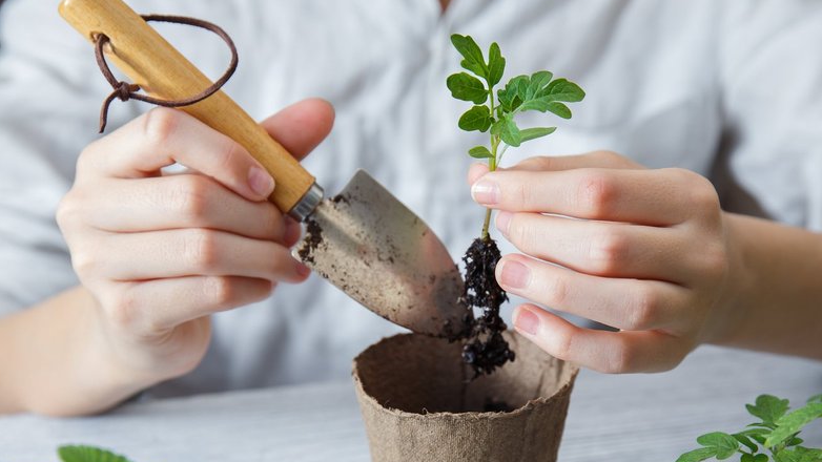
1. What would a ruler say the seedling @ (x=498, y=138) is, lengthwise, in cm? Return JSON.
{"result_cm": 10.3}
